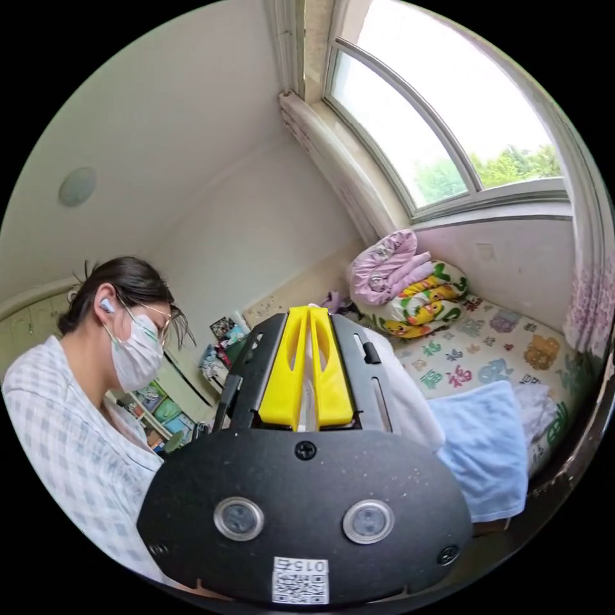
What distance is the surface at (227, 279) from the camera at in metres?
About 2.28 meters.

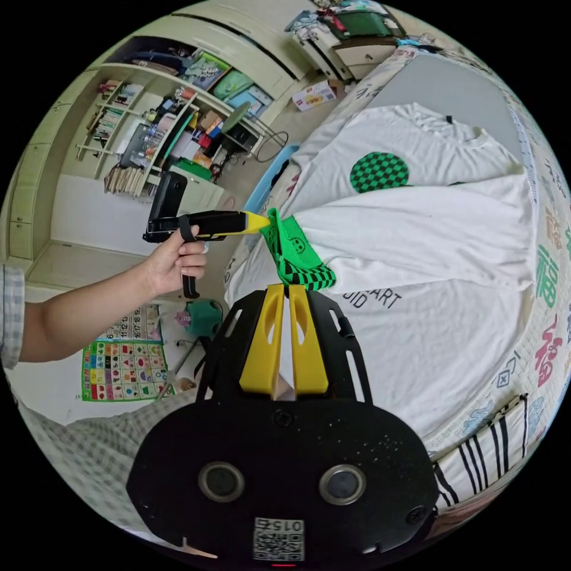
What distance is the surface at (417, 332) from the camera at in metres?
About 0.19 meters.

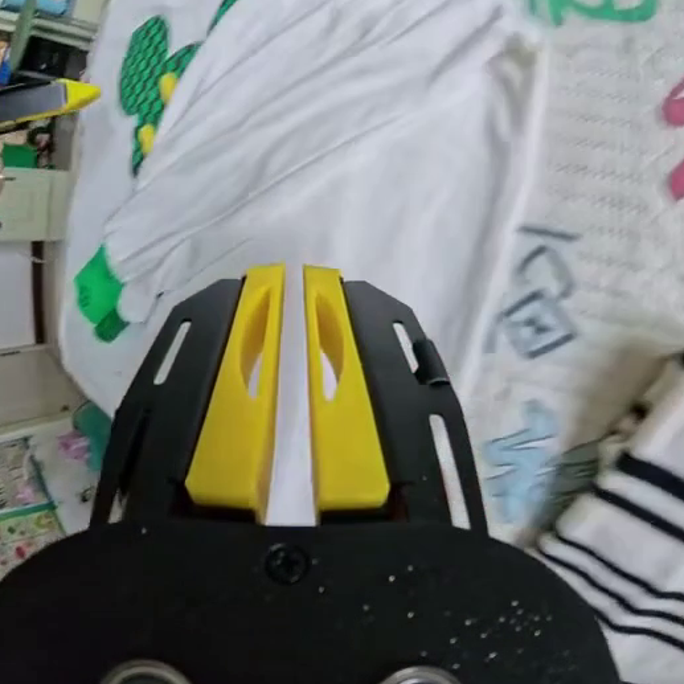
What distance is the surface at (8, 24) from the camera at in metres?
About 0.76 meters.

